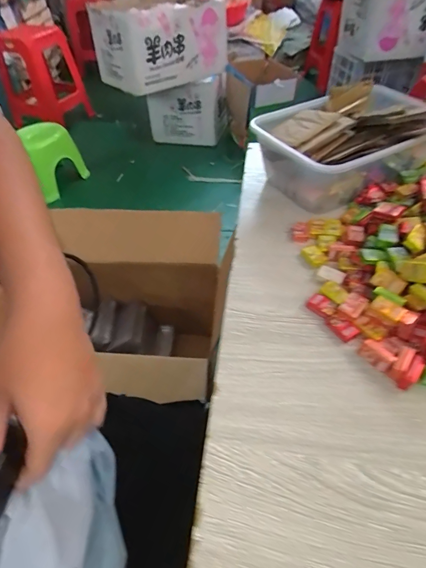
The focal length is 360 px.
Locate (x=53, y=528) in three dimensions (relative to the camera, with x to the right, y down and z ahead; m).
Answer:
(-0.123, 0.189, 0.269)

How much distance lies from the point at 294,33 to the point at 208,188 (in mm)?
1344

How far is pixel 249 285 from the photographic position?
0.37 meters

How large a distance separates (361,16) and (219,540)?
2053 millimetres

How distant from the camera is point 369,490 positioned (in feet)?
0.77

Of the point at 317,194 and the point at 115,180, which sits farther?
the point at 115,180

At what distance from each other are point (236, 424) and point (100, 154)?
208.4 centimetres

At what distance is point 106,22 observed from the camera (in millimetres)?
1533

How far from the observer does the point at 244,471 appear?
243 millimetres

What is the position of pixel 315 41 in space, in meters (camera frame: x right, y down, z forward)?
(0.587, -1.386, 2.136)

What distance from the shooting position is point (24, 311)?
279 millimetres

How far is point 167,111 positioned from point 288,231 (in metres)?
1.72

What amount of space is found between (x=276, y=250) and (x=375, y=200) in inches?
5.29

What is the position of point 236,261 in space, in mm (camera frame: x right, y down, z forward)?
(26, -24, 391)

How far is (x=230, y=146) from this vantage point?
6.192ft

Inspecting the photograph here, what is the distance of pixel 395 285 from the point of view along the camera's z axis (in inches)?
12.89

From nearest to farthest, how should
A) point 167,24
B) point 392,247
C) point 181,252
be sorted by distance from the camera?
point 392,247
point 181,252
point 167,24

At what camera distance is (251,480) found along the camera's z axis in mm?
240

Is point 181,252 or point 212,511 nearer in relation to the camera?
point 212,511

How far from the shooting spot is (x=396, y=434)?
10.16 inches

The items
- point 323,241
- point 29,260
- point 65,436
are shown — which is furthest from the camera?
point 323,241

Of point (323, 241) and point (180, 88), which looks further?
point (180, 88)

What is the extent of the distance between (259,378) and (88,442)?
0.764ft
